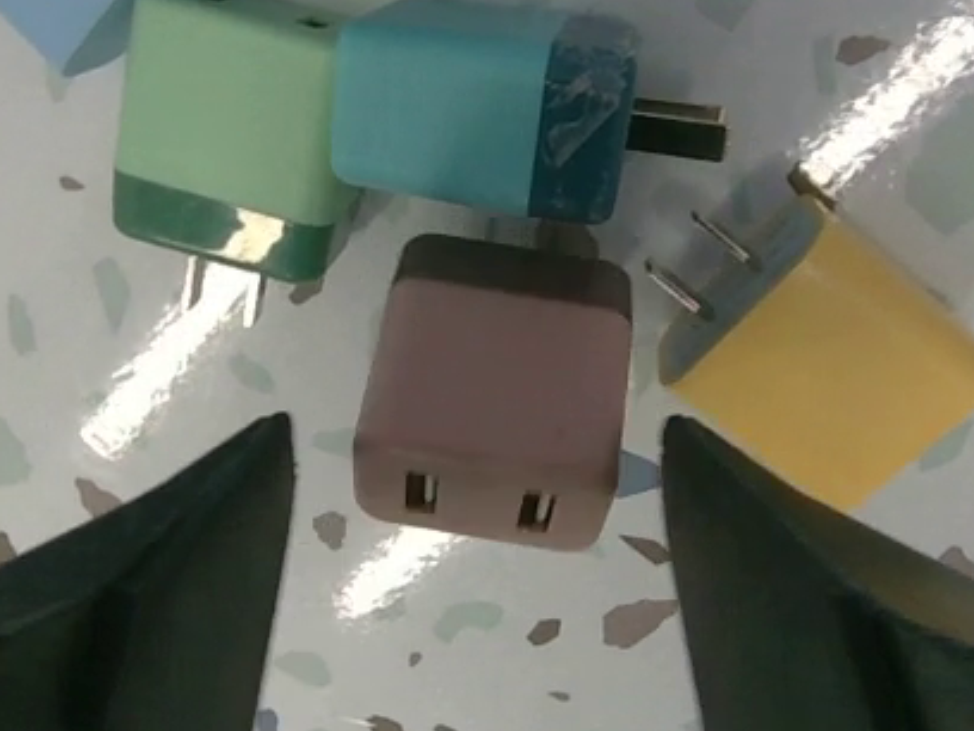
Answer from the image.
**If you tore the picture into two strips with a vertical tear separating the pink adapter block at (490,431) from the yellow plug, which strip would the yellow plug be on, the left or right strip?
(A) right
(B) left**
(A) right

**Which piece, right or left, would the pink adapter block at (490,431) land in if the picture were sliced top to bottom at a point between the pink adapter block at (490,431) and the yellow plug?
(A) right
(B) left**
(B) left

